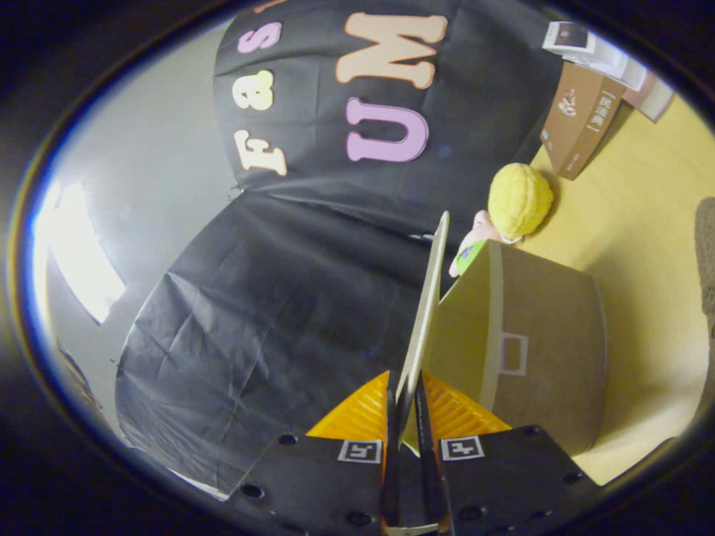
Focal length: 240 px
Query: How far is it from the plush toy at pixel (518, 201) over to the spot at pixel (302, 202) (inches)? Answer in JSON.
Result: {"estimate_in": 43.2}
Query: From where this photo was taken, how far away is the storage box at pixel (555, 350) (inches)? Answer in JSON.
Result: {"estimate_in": 5.6}
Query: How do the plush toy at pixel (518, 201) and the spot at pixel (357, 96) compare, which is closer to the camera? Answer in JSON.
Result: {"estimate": "plush toy at pixel (518, 201)"}
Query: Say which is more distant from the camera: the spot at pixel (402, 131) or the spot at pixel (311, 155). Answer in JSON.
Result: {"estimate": "spot at pixel (311, 155)"}
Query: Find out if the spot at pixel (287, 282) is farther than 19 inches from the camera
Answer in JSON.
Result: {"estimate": true}
